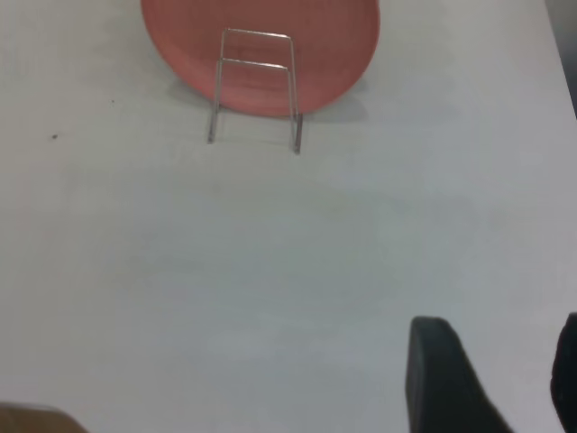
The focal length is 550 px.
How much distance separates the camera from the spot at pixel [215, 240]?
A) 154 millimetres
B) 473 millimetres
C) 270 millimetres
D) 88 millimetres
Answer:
B) 473 millimetres
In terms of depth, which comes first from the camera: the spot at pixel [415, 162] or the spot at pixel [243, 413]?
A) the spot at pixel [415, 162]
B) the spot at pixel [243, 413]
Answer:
B) the spot at pixel [243, 413]
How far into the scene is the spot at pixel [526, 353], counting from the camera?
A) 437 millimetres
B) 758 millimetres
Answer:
A) 437 millimetres
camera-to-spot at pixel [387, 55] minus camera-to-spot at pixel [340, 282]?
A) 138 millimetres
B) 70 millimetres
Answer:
A) 138 millimetres
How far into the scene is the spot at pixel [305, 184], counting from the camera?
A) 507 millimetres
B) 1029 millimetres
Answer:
A) 507 millimetres
